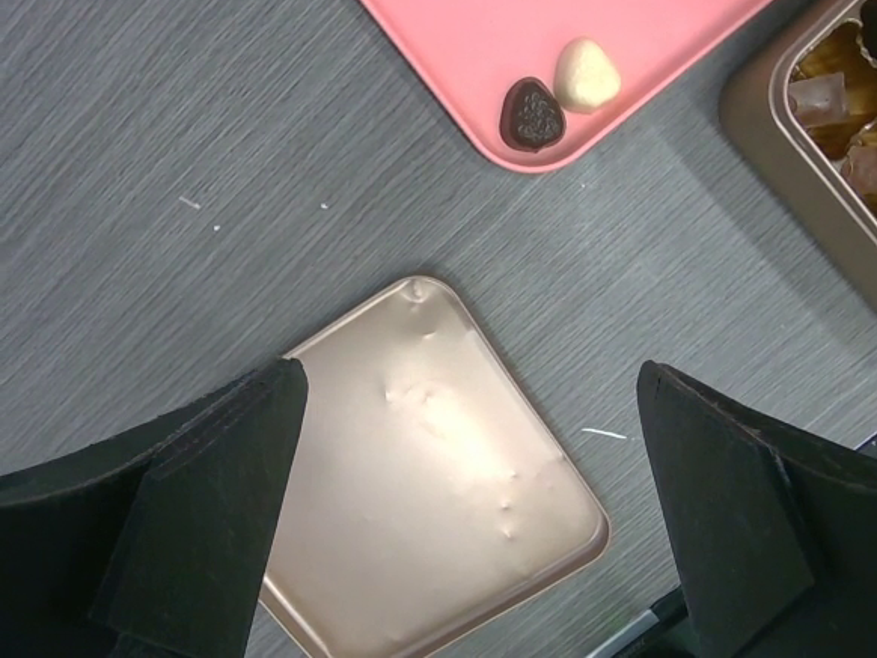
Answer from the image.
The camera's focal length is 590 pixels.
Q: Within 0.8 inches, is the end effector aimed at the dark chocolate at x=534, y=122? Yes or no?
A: No
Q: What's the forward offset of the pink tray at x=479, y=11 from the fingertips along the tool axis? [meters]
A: 0.195 meters
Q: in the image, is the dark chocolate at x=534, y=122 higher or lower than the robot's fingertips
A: Higher
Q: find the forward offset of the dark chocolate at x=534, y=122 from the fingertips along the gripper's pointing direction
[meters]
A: 0.151 meters
